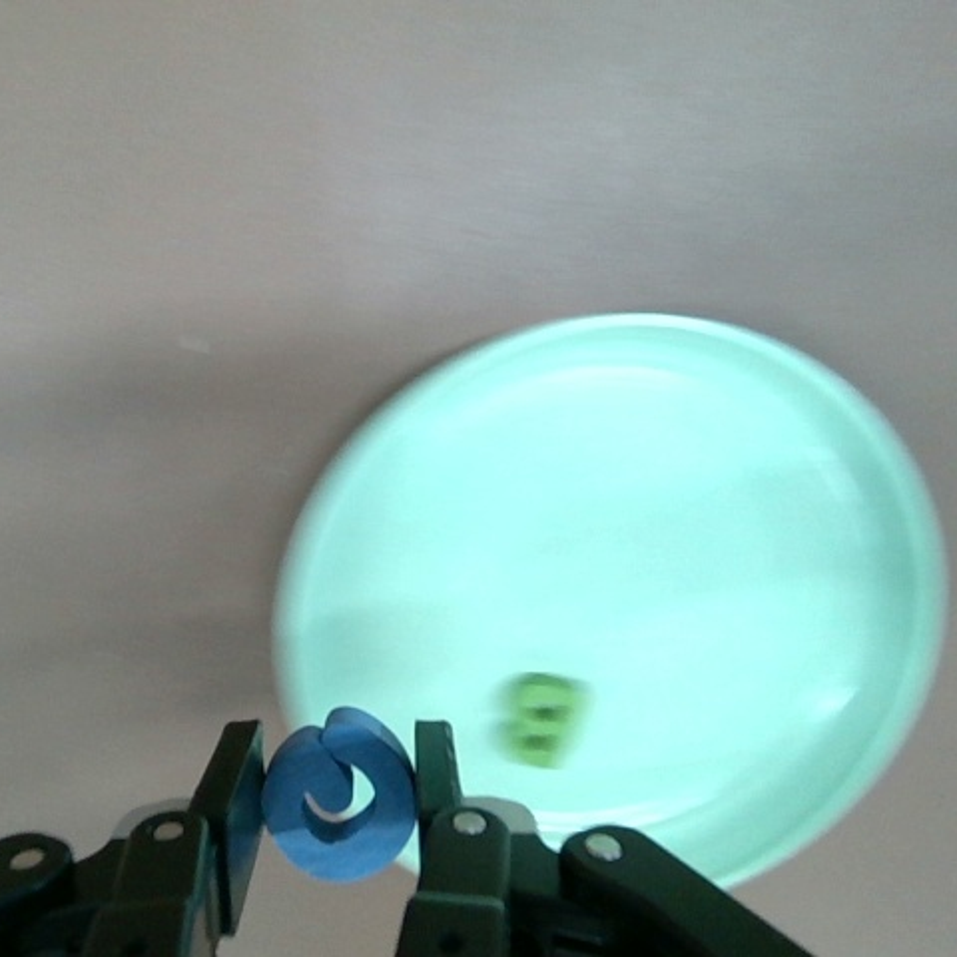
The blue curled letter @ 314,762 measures 29 millimeters across.
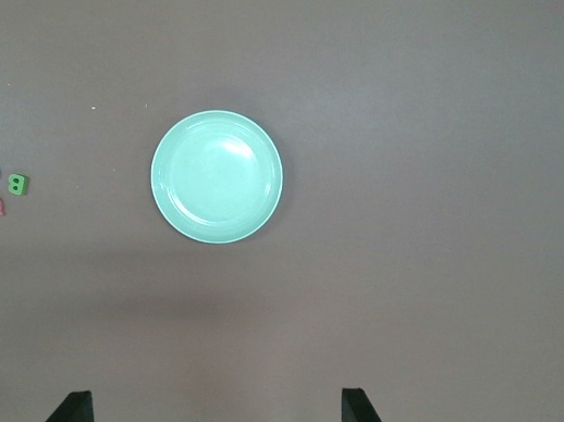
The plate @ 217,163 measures 198 millimeters across.
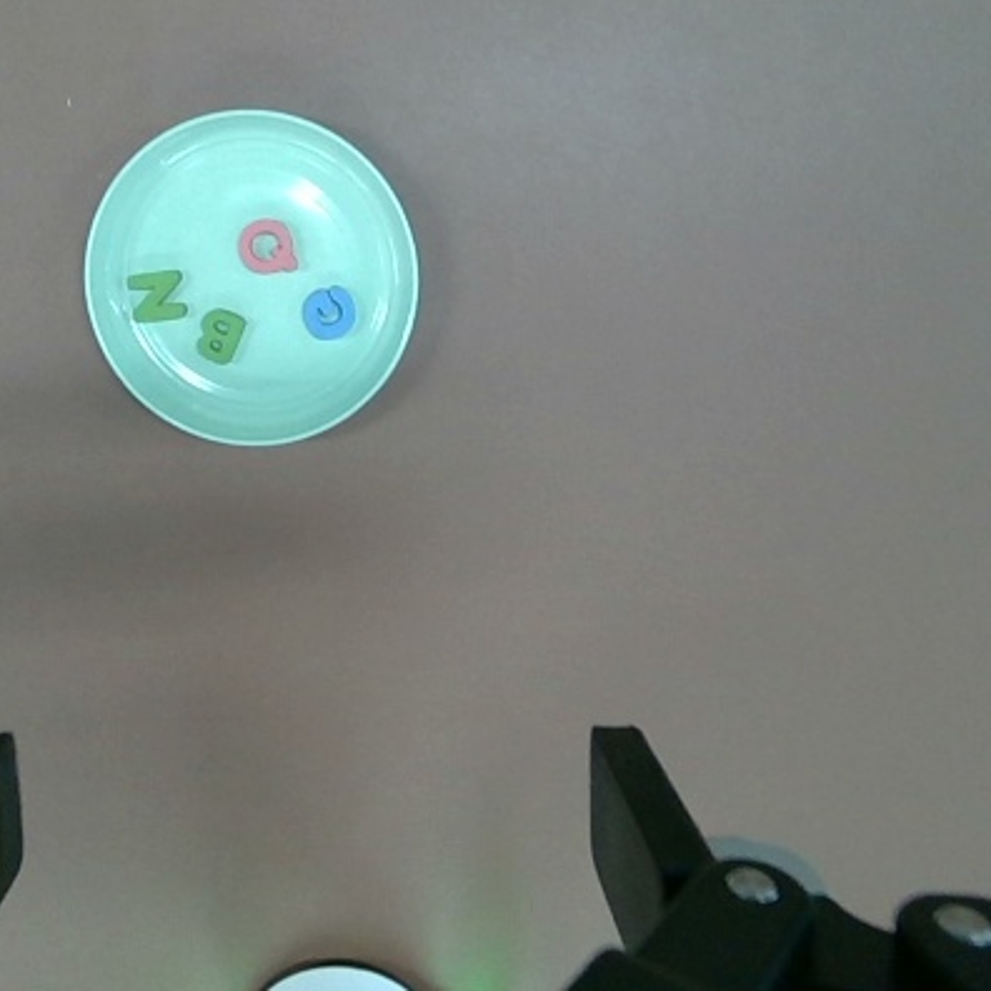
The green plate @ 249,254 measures 197 millimeters across.
